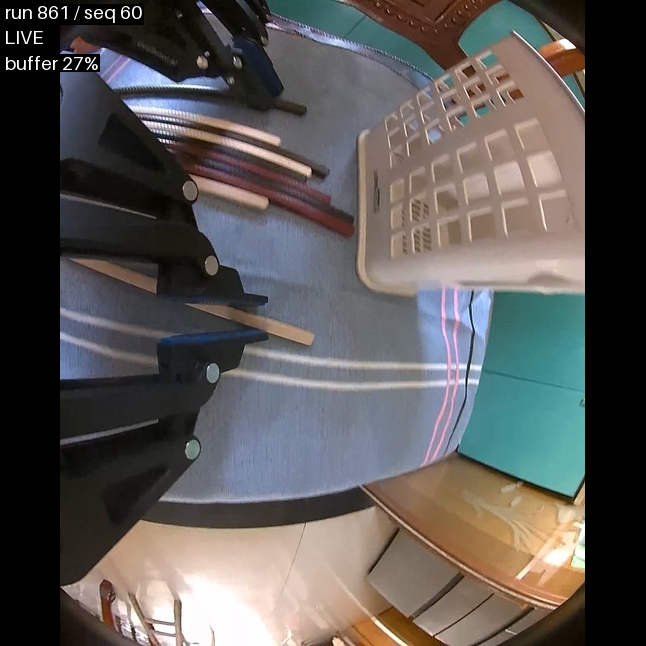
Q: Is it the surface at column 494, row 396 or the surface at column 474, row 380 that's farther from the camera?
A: the surface at column 494, row 396
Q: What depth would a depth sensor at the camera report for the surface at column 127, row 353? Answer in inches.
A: 3.8 inches
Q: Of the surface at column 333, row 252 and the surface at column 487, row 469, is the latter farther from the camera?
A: yes
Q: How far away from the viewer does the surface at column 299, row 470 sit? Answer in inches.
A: 5.4 inches
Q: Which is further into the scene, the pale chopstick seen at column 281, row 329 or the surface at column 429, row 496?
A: the surface at column 429, row 496
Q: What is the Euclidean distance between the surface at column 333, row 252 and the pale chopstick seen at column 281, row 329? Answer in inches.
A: 2.3 inches
